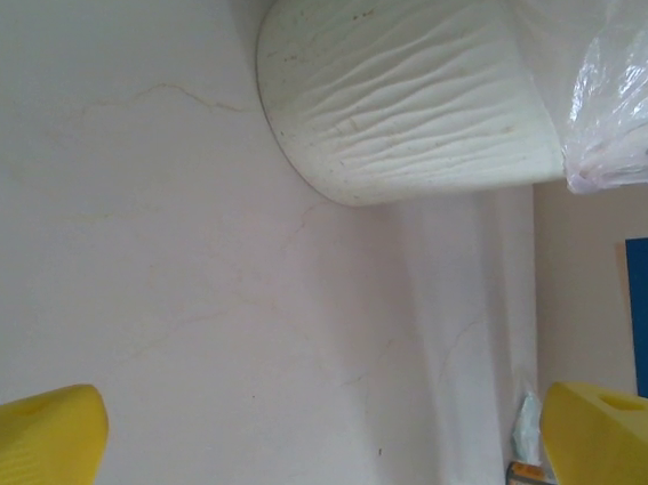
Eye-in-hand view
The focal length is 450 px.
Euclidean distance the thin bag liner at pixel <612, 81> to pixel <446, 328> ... 40 centimetres
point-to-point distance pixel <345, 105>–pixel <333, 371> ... 23 centimetres
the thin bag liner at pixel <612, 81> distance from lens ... 19 centimetres
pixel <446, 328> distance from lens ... 55 centimetres
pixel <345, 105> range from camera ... 31 centimetres
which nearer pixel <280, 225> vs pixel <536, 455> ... Pixel <280, 225>
